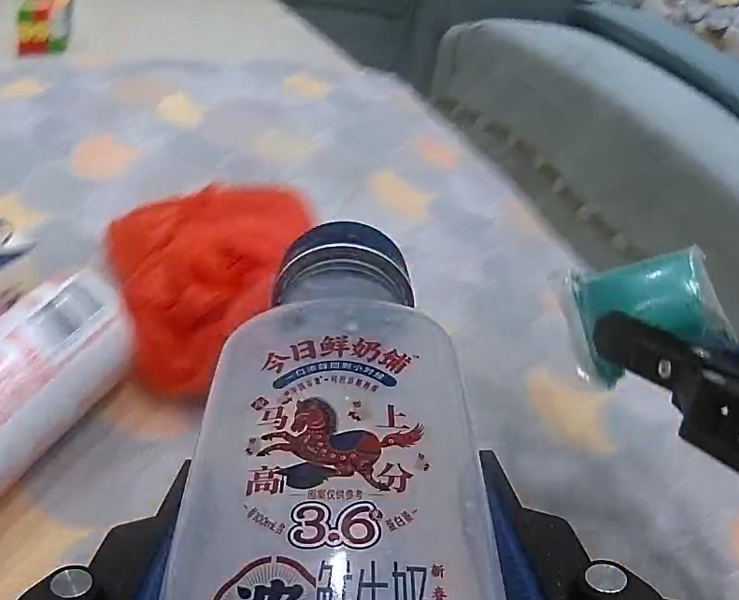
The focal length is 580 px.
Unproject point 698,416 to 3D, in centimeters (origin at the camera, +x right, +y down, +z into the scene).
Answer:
(8.4, 2.9, 12.8)

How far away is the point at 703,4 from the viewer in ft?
3.752

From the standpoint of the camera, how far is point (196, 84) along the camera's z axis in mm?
460

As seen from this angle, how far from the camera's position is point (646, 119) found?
33.52 inches

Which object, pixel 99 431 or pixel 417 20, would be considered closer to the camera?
pixel 99 431

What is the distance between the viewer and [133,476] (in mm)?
197

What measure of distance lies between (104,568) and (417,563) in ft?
0.161

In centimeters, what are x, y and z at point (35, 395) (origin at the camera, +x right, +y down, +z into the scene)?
(-11.0, 3.1, 16.6)

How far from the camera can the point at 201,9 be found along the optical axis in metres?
0.702

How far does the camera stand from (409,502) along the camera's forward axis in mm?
84

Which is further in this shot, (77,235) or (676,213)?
(676,213)

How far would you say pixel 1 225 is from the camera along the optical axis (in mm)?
202

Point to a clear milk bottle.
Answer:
(334, 550)

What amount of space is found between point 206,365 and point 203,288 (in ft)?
0.100

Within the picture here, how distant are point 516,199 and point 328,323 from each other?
1.221ft

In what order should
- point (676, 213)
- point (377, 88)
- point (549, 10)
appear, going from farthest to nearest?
point (549, 10) → point (676, 213) → point (377, 88)

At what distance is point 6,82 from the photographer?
0.404 metres

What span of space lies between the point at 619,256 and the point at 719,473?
27.91 inches
